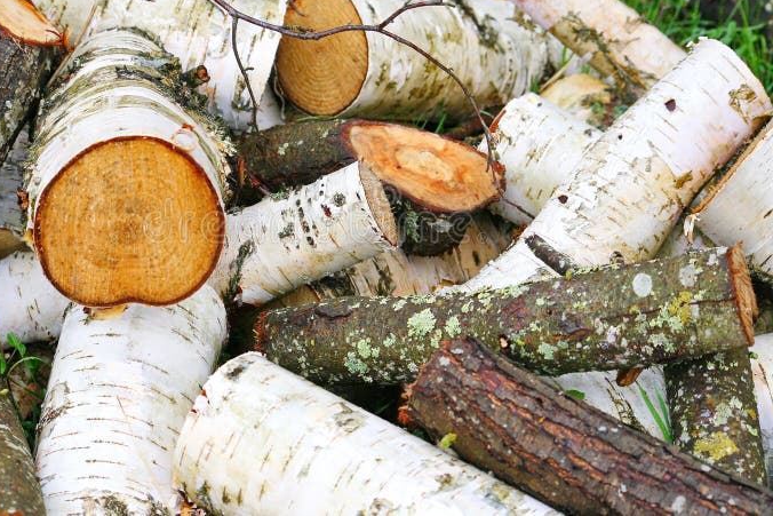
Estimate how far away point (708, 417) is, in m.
2.205
